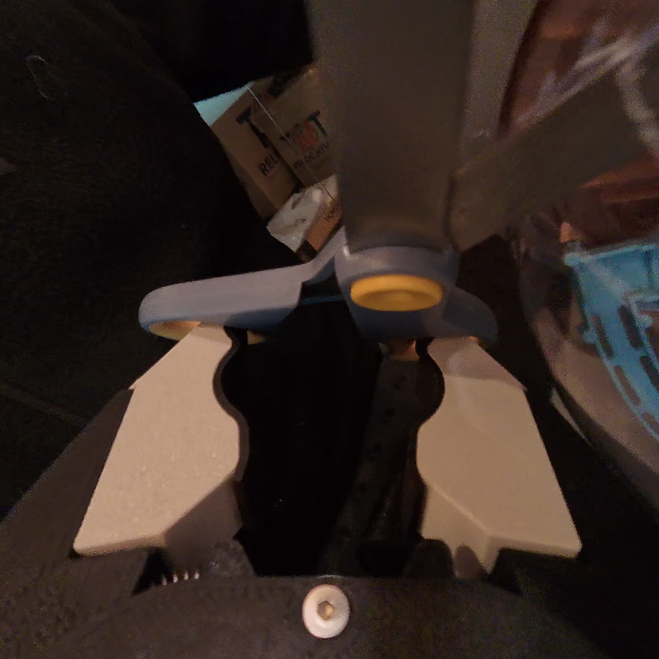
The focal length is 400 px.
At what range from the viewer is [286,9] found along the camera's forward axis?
242 mm

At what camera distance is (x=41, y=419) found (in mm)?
143

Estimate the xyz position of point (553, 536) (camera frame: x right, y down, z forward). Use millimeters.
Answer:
(35, 32, 61)

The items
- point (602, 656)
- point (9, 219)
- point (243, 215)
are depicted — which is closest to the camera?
point (602, 656)

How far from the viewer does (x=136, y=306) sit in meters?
0.171

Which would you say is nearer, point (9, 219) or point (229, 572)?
point (229, 572)

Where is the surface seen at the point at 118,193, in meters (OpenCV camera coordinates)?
(-0.091, -0.059, 0.175)

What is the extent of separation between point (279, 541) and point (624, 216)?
17.9 cm

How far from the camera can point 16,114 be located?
0.520 ft

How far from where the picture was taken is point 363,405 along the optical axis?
0.744ft

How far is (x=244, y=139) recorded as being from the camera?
9.773ft

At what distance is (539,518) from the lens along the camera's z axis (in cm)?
6.4

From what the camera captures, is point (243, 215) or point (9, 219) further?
point (243, 215)

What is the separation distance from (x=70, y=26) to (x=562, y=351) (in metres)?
0.236

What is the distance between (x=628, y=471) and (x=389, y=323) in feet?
0.234

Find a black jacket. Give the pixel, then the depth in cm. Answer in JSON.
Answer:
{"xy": [11, 118], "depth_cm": 15.8}

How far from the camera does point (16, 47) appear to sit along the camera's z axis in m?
0.164

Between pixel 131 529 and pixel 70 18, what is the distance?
0.736ft
